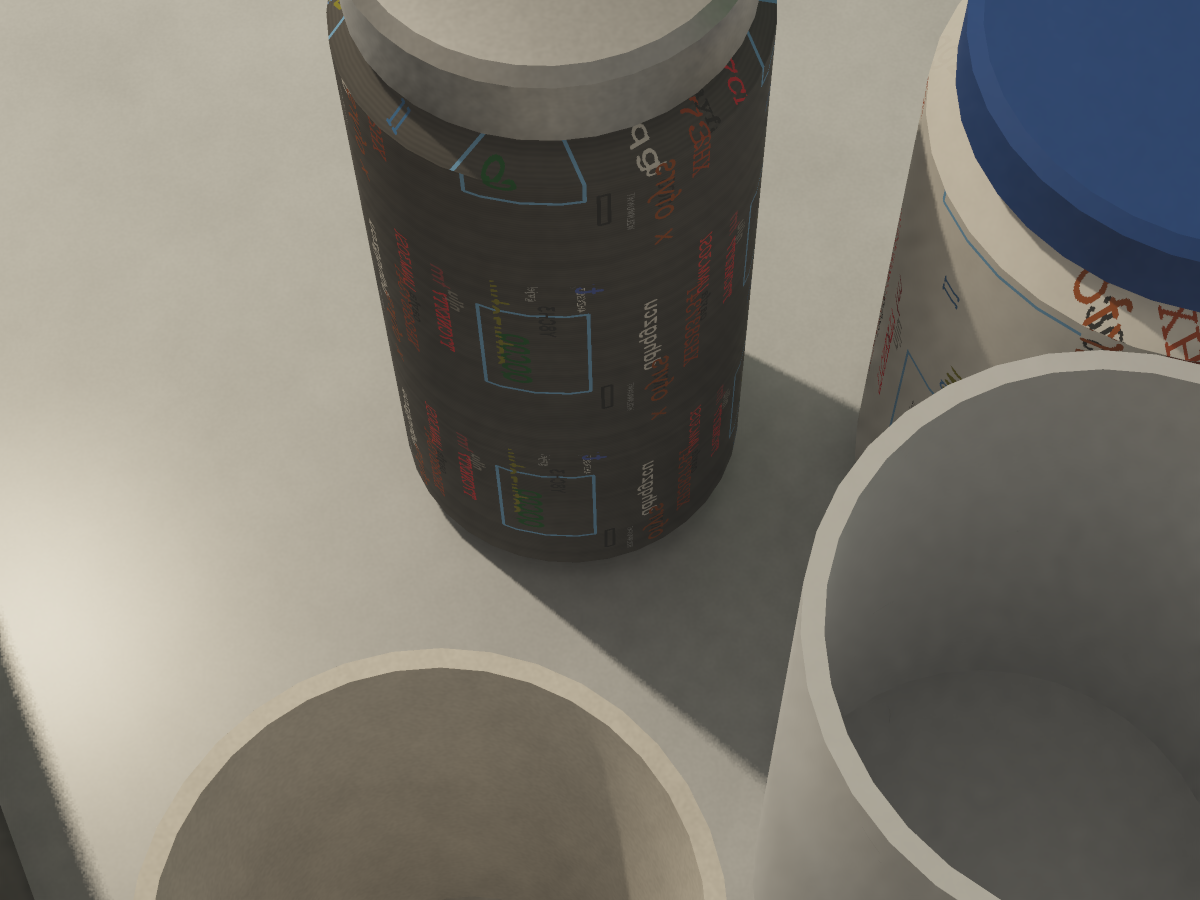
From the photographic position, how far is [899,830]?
24.6cm

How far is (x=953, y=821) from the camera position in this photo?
0.358 m

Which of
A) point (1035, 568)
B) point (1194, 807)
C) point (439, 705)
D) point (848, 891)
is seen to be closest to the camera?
point (848, 891)

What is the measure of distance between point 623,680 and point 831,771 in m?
0.124

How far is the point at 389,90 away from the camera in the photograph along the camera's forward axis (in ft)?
0.914

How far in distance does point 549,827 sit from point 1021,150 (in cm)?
12.9

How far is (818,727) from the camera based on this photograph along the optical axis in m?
0.254

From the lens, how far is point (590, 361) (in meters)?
0.316

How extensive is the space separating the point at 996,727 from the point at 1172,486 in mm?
81

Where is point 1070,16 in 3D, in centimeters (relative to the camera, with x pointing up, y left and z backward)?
(5.9, -6.4, -28.0)

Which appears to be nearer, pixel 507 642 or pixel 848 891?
pixel 848 891

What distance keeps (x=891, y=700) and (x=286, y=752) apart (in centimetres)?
12.2

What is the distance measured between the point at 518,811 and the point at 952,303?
0.104m

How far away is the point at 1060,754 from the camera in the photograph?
36.3cm

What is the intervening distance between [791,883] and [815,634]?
2.44 inches

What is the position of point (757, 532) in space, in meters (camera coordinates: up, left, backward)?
(-0.016, -0.030, -0.389)

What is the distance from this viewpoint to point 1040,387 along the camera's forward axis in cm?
27.9

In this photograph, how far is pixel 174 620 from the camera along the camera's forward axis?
382mm

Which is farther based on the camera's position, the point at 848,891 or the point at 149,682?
the point at 149,682

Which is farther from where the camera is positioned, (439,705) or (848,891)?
(439,705)

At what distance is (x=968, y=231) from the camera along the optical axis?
288 mm

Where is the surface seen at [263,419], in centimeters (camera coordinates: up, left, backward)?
(0.6, 6.6, -40.2)

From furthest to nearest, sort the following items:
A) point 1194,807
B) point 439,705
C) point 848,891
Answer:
point 1194,807, point 439,705, point 848,891
